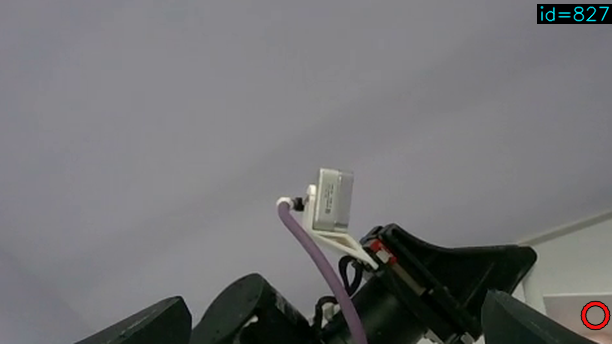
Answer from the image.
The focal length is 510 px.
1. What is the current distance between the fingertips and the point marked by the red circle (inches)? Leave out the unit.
14.1
